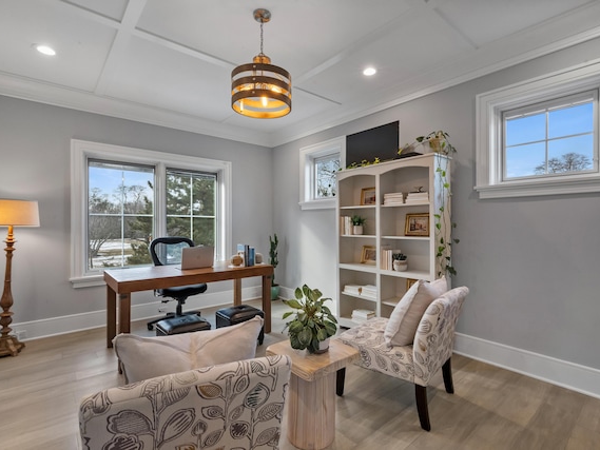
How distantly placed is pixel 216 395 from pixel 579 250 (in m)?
2.68

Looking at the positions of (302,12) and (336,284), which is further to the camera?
(336,284)

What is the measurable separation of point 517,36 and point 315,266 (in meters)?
3.30

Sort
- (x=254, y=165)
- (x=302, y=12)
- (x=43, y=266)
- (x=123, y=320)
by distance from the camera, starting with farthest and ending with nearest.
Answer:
(x=254, y=165)
(x=43, y=266)
(x=123, y=320)
(x=302, y=12)

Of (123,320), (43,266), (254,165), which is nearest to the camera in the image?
(123,320)

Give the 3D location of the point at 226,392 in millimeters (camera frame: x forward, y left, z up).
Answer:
(945, 225, -513)

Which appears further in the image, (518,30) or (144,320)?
(144,320)

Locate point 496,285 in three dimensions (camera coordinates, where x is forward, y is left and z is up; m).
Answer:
(2.64, -1.72, -0.53)

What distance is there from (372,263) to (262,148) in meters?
2.80

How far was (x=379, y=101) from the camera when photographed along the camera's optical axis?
3.53 m

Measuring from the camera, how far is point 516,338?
252 centimetres

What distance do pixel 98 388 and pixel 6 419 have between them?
0.50m

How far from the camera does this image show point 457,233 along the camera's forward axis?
9.48ft

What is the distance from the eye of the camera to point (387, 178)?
327 centimetres

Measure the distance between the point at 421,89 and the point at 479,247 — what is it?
66.8 inches

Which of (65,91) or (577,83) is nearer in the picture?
(577,83)

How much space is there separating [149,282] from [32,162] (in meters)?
2.06

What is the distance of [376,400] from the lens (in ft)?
7.02

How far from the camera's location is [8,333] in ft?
10.3

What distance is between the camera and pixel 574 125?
7.64ft

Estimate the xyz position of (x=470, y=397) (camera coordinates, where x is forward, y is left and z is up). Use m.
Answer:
(2.14, -1.22, -1.23)

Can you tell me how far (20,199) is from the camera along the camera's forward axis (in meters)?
3.28

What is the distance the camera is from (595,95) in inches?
87.6
